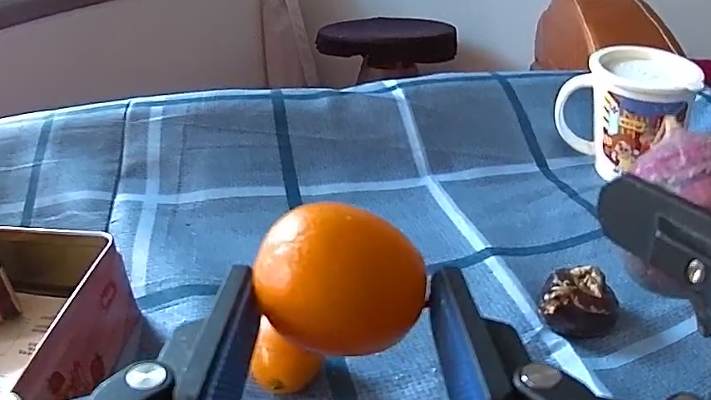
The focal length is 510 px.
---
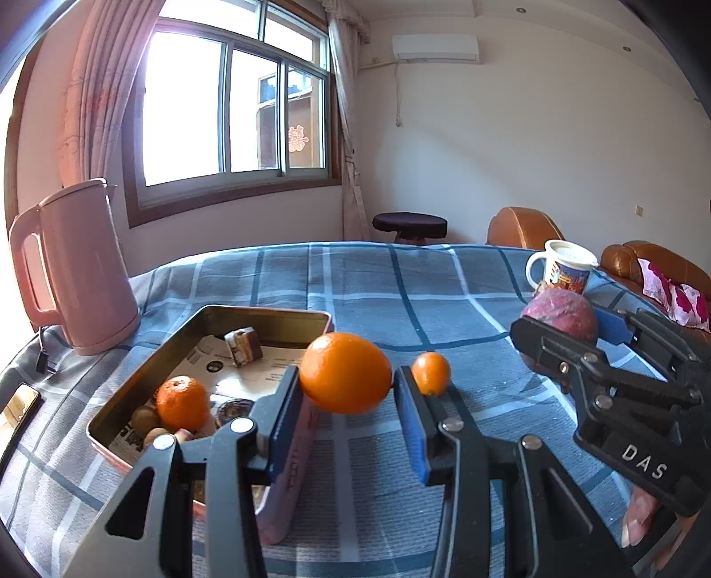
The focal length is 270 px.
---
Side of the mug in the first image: right.
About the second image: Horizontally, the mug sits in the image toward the right.
